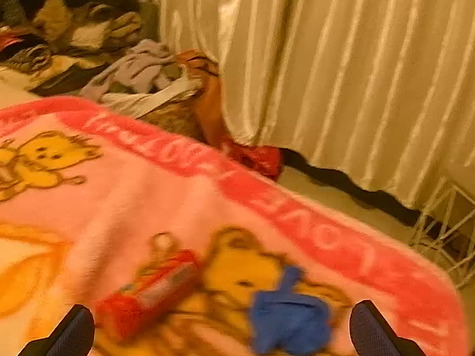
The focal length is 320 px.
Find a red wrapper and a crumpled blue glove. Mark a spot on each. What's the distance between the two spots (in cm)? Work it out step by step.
Red wrapper: pixel (148, 294), depth: about 21.1 cm
Crumpled blue glove: pixel (290, 317), depth: about 22.1 cm
Difference in the image plane: about 10.3 cm
Depth difference = 22.1 - 21.1 = 1.0 cm
Straight-line distance = sqrt(difference in the image plane^2 + depth difference^2) = sqrt(10.3^2 + 1.0^2) = 10.3 cm
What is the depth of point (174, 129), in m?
1.35
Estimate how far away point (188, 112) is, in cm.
133.4
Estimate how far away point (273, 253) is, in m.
0.32
